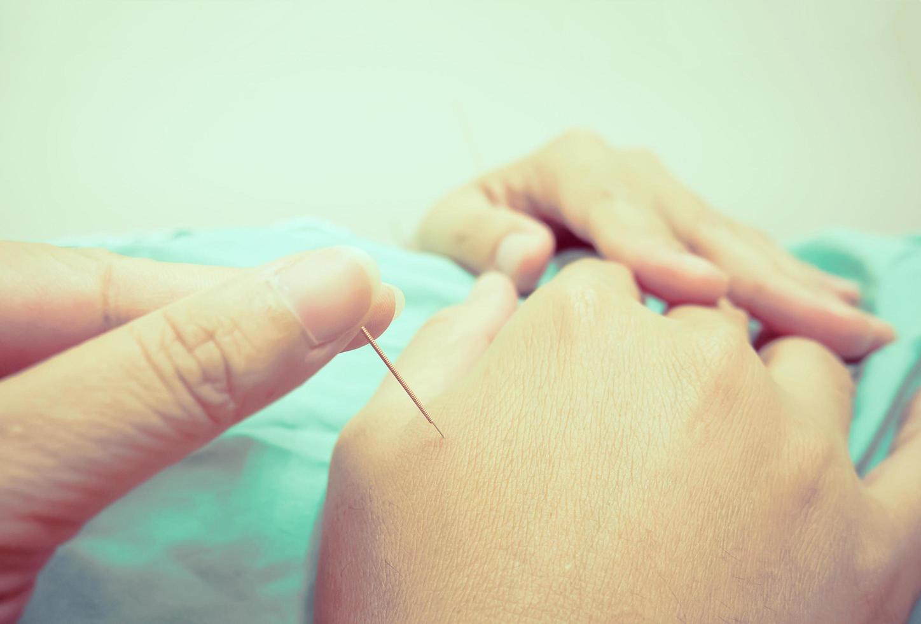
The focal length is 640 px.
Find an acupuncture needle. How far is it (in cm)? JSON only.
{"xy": [399, 378], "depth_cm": 9.8}
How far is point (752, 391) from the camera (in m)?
0.114
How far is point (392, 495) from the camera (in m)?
0.102
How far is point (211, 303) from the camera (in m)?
0.081
